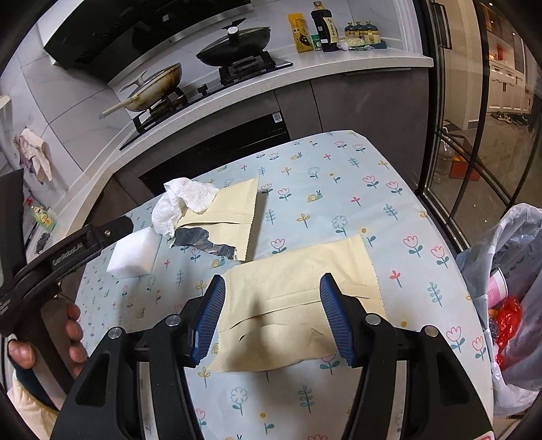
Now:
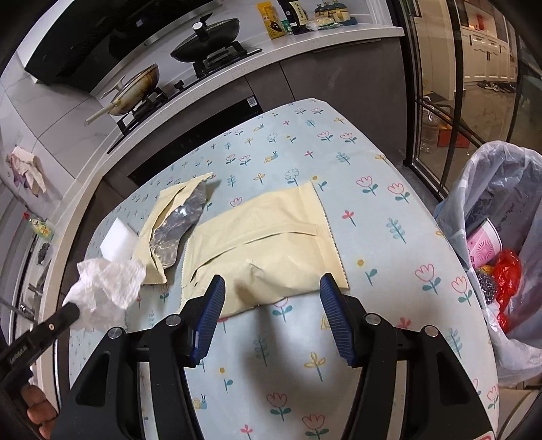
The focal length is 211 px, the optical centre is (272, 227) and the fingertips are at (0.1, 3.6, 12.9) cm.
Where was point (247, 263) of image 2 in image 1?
[308, 328]
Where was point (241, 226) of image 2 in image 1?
[296, 280]
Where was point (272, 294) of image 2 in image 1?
[323, 352]
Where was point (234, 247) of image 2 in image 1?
[291, 306]
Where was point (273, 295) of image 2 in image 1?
[323, 353]
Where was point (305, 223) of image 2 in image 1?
[359, 285]
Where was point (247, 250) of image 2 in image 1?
[305, 311]
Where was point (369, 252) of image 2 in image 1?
[412, 314]
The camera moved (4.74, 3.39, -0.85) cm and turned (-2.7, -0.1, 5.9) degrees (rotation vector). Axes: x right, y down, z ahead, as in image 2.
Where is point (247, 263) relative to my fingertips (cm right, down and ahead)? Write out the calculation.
In image 1: (308, 328)
Lens distortion: too large to triangulate
Depth by eye ≈ 13.8 cm
Right of the camera = (x - centre x) · depth / focal length = (247 - 272) · 13.8 / 211 = -1.6 cm
Down from the camera = (y - centre y) · depth / focal length = (263 - 227) · 13.8 / 211 = 2.4 cm
From the fingertips = (right, down, depth) - fingertips = (-1.6, 2.4, 13.8) - (0.1, 3.6, 12.9) = (-1.7, -1.2, 0.9) cm
If I closed now, would that point be between the fingertips? maybe
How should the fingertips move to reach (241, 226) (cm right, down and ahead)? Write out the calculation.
In image 1: (296, 280)
Lens distortion: small
Without the rotation = (296, 280) rotated by (2.7, 0.1, -5.9) degrees = (301, 267)
Disparity in x = 301 - 241 = 60 px
Pixels from centre = 301 - 272 = 29 px
Depth = (focal length · move right - pixels from centre · move ahead) / disparity = (211 · 4.74 - 29 · (-0.85)) / 60 = (1000.14 - (-24.65)) / 60 = 1024.79 / 60 = 17.1 cm
Right of the camera = (x - centre x) · depth / focal length = (241 - 272) · 17.1 / 211 = -2.5 cm
Down from the camera = (y - centre y) · depth / focal length = (226 - 227) · 17.1 / 211 = -0.1 cm
From the fingertips = (right, down, depth) - fingertips = (-2.5, -0.1, 17.1) - (0.1, 3.6, 12.9) = (-2.6, -3.7, 4.2) cm
If I closed now, would that point be between the fingertips? no
